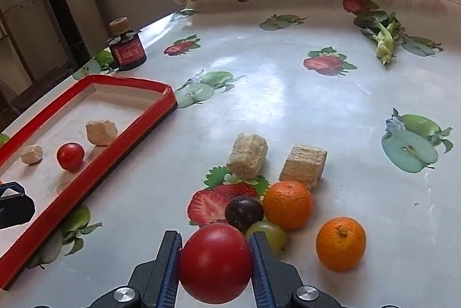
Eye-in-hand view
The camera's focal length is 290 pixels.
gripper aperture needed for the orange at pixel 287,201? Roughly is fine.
3 cm
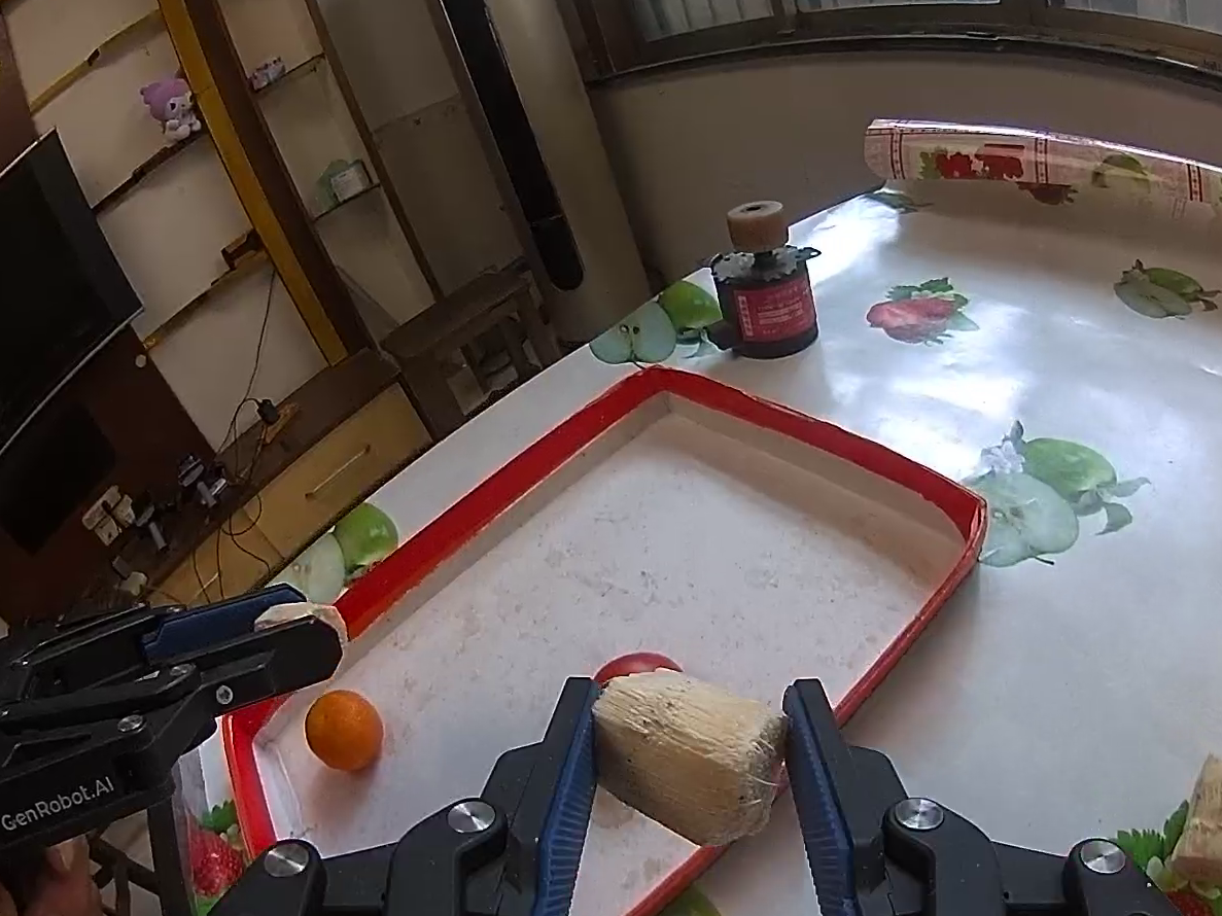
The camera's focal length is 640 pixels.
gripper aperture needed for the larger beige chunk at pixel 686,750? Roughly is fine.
3 cm
